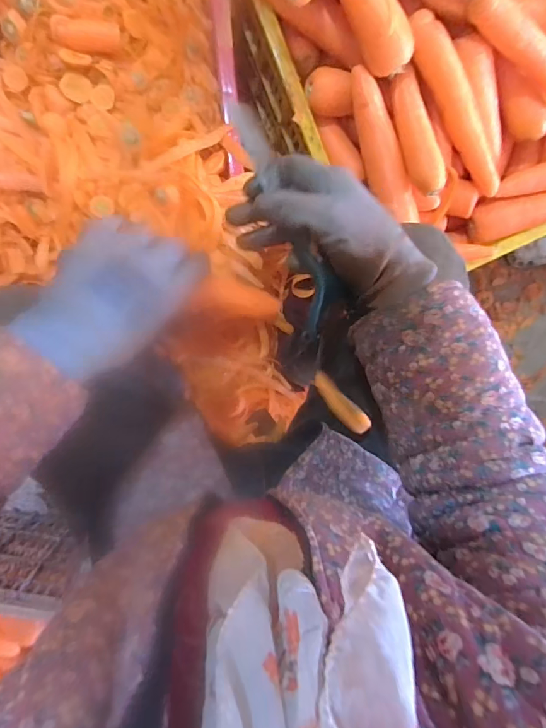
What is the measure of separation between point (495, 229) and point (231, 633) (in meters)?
0.607

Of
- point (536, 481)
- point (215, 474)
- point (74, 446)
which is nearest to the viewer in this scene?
point (536, 481)

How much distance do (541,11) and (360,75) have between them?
0.229 metres

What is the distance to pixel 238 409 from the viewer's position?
2.471 ft

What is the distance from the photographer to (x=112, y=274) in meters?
0.289

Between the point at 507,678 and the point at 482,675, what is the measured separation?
10 mm

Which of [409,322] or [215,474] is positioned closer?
[409,322]

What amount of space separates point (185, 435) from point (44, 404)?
0.183m

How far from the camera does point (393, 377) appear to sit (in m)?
0.326

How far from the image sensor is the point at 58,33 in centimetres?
59.6

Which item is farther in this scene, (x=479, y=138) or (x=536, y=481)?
(x=479, y=138)

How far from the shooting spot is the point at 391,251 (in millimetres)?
302

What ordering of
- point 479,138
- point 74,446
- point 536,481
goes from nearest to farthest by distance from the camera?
point 536,481
point 74,446
point 479,138

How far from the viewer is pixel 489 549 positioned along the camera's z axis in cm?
26.4

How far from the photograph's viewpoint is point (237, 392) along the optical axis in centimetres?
75.7

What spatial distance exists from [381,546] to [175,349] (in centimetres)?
55.5

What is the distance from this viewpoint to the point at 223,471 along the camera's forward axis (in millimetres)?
389

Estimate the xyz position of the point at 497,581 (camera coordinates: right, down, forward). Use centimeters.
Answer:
(12.9, 12.5, 24.3)

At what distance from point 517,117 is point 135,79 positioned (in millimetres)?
545

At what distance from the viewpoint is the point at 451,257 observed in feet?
1.353

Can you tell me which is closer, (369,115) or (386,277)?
(386,277)

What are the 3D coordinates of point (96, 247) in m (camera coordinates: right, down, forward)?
(-0.120, -0.079, 0.287)

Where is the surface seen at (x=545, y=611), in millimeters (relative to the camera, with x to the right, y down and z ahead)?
(139, 126, 215)
